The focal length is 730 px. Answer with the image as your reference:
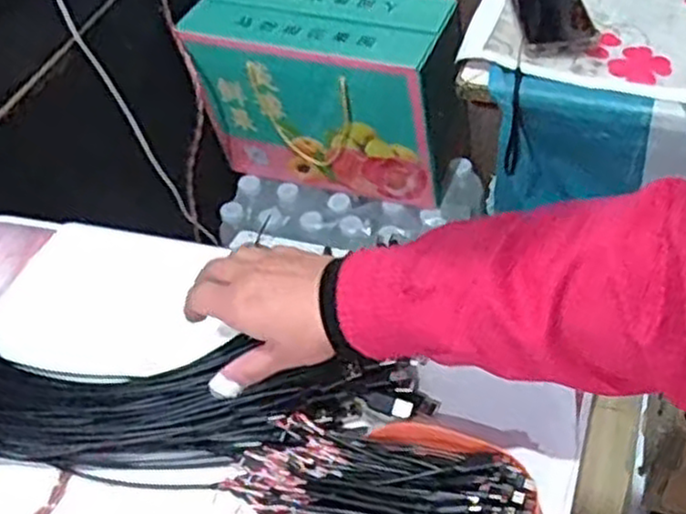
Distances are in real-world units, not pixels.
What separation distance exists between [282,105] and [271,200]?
0.188m

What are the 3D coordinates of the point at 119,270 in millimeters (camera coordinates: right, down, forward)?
(-179, 15, 693)

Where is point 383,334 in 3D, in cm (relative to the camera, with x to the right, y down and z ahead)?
(2.6, 4.7, 44.2)

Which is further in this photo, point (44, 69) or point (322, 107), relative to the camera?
point (322, 107)

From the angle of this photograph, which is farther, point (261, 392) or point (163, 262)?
point (163, 262)

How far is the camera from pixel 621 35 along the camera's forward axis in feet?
2.516

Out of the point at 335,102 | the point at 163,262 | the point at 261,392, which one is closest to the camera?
the point at 261,392

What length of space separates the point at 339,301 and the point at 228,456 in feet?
0.520

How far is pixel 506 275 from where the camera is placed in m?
0.402

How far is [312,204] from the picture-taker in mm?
1139

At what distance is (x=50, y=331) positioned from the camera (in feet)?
2.149

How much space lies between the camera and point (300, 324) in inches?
18.70

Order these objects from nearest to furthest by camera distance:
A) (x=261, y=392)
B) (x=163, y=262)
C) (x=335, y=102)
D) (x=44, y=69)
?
(x=261, y=392), (x=163, y=262), (x=44, y=69), (x=335, y=102)

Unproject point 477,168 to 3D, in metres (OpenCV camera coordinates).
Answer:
(0.213, -0.136, 1.138)

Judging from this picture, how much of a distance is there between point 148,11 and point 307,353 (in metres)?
0.620

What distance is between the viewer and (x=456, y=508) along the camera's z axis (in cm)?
40.2

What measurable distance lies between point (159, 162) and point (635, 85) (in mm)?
593

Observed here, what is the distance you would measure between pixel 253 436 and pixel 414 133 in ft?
1.798

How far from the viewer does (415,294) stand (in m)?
0.427

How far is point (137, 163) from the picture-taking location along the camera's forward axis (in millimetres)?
983

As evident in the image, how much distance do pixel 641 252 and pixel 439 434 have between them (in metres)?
0.199

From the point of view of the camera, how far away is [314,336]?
472 millimetres
